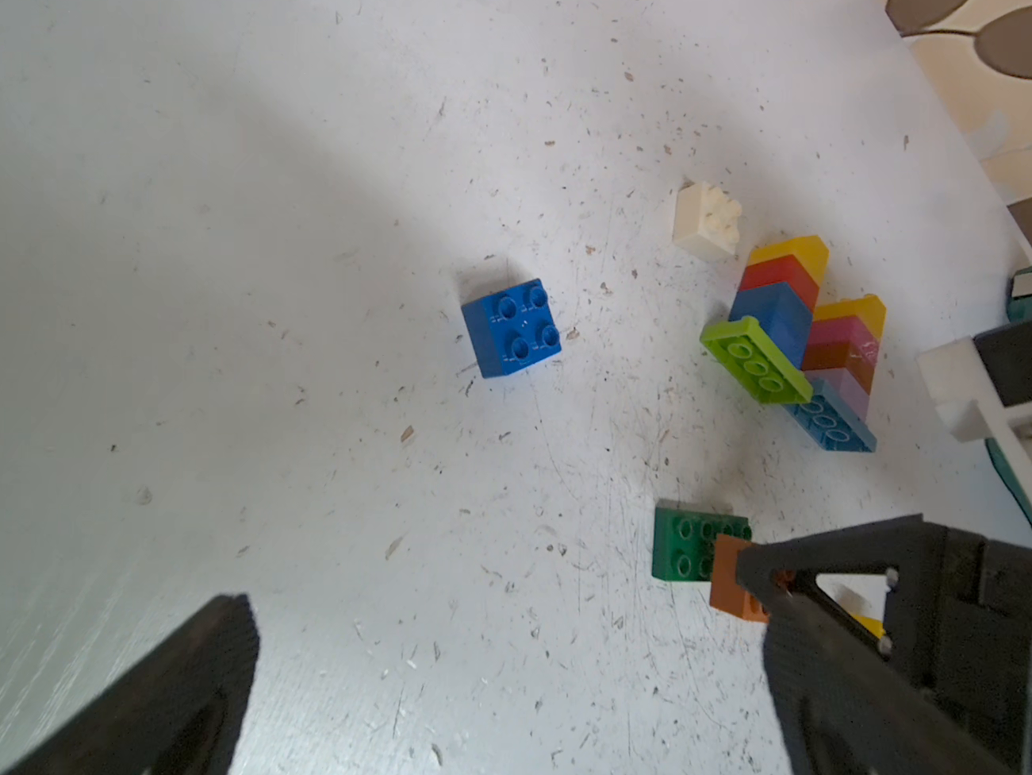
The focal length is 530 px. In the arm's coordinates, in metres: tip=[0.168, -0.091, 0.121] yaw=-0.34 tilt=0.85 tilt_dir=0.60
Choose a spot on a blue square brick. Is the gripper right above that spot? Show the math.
Blue square brick: at (510, 322)
Spot straight below the gripper: (333, 529)
Gap right in the picture ≈ 0.061 m
Gap up in the picture ≈ 0.073 m
Picture right, in the arm's axes = (cos(yaw), sin(yaw)) = (cos(-0.34), sin(-0.34)) = (0.943, -0.333)
Picture up, in the arm's axes = (-sin(yaw), cos(yaw)) = (0.333, 0.943)
Move = gap right × picture right + gap up × picture up = 0.061 × (0.943, -0.333) + 0.073 × (0.333, 0.943) = (0.082, 0.049) m
Goal = tip + move = (0.168, -0.091) + (0.082, 0.049) = (0.250, -0.042) m
Distance to move = √(0.082² + 0.049²) = 0.096 m
Lined up (within 0.02 m)? 0.096 ≥ 0.02, so no
